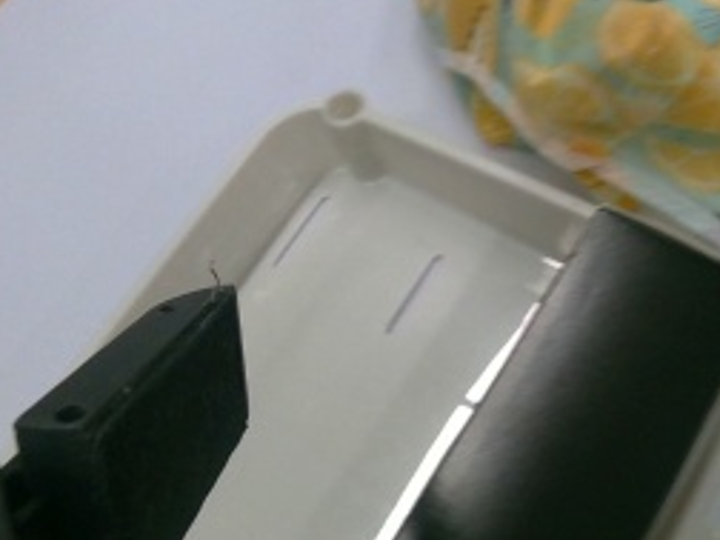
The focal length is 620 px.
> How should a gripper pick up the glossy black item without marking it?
Grip it gently by its opposite edges and avoid dragging the jaws across its shiny surface.
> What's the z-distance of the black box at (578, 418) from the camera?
14.3 cm
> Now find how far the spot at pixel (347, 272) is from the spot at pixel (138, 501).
16.9 cm
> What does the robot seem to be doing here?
Possibly picking from or placing into a tray
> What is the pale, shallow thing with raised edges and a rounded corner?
It looks like a light grey plastic tray or box lid.
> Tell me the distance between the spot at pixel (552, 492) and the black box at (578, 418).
1.8 cm
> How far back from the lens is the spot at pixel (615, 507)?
13.3 cm
